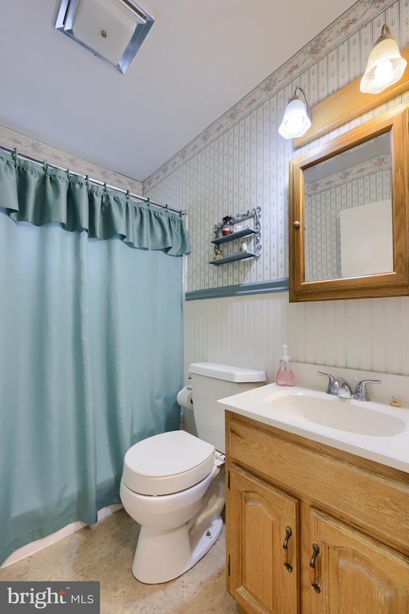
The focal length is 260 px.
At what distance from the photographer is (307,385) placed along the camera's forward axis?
114 cm

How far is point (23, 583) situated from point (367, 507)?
4.64 ft

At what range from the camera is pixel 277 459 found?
0.78 meters

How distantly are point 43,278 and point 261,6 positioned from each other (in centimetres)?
154

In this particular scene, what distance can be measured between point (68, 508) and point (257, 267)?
1.61m

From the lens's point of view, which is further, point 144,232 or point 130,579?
point 144,232

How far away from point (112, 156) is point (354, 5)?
1648 millimetres

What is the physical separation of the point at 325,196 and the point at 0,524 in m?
2.04

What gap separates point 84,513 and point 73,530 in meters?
0.13

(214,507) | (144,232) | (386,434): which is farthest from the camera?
(144,232)

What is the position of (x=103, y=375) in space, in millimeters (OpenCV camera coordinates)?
(-588, 401, 1507)

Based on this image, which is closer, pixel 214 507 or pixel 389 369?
pixel 389 369

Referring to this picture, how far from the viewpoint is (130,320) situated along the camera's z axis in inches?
63.9

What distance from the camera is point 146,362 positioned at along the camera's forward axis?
168 centimetres

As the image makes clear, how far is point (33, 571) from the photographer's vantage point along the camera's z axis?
3.75 ft

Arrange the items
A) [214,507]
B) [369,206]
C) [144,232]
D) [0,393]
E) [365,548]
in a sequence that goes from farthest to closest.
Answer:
[144,232]
[214,507]
[0,393]
[369,206]
[365,548]

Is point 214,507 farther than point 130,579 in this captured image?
Yes

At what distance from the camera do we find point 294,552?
735mm

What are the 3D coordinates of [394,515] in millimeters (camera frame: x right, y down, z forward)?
(416, 456, 564)

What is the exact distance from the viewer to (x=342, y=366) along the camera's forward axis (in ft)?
3.48

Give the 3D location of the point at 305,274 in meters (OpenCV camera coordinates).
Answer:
(0.44, -0.14, 1.13)

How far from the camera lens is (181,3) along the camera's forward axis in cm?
106

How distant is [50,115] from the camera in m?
1.62
